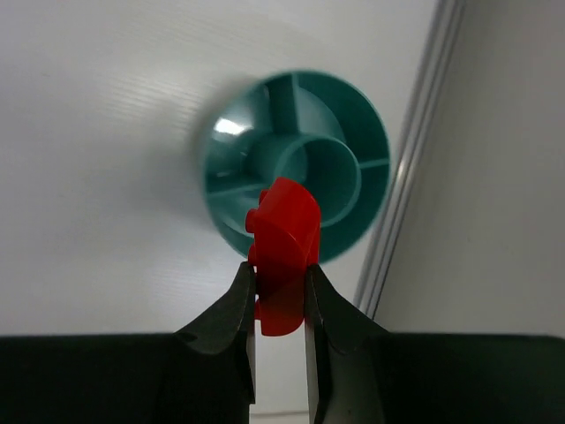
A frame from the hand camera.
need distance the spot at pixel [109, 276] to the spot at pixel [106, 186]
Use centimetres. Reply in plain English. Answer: Roughly 8.4 cm.
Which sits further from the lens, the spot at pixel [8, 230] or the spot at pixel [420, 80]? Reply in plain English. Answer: That's the spot at pixel [420, 80].
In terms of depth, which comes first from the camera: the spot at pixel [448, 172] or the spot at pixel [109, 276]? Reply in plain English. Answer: The spot at pixel [109, 276], by the look of it.
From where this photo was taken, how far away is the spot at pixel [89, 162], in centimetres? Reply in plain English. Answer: About 28.9 cm from the camera.
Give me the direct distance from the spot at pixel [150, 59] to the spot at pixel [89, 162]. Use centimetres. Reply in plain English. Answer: Roughly 9.9 cm.
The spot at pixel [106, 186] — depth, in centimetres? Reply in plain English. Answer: Depth: 29.7 cm.
